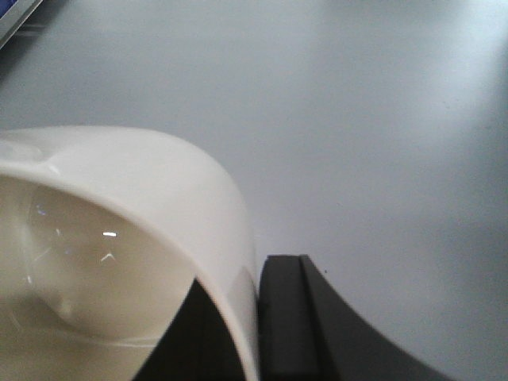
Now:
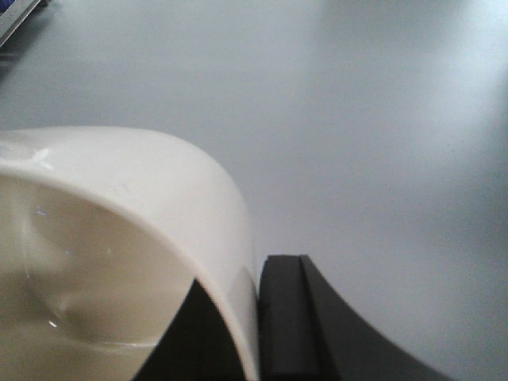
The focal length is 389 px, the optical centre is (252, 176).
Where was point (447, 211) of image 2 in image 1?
[441, 156]
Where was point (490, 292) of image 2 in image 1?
[477, 222]
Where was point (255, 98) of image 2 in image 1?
[266, 62]
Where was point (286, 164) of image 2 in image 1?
[294, 118]
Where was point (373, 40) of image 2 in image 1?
[377, 11]
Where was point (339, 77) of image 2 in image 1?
[345, 43]
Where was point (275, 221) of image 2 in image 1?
[283, 165]
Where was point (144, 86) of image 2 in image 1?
[163, 52]
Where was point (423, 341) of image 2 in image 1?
[415, 261]
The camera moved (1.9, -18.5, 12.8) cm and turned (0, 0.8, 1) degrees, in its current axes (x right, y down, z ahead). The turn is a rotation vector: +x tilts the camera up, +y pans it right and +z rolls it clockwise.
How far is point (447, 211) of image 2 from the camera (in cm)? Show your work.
Same point in image 1: (441, 156)
Lens distortion: small
Corrected for the turn = (441, 156) rotated by (0, -0.8, -1) degrees = (434, 153)
Parallax in y = 153 - 211 = -58 px
Pixels from centre = 153 - 176 = -23 px
Depth = (focal length · move down - pixels from centre · move ahead) / parallax = (389 · (-18.5) - (-23) · 12.8) / (-58) = (-7196.5 - (-294.4)) / (-58) = -6902.1 / (-58) = 119.0 cm
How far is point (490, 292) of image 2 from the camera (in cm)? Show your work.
Same point in image 1: (477, 222)
Lens distortion: small
Corrected for the turn = (477, 222) rotated by (0, -0.8, -1) degrees = (471, 218)
Parallax in y = 218 - 292 = -74 px
Pixels from centre = 218 - 176 = 42 px
Depth = (focal length · move down - pixels from centre · move ahead) / parallax = (389 · (-18.5) - 42 · 12.8) / (-74) = (-7196.5 - 537.6) / (-74) = -7734.1 / (-74) = 104.5 cm
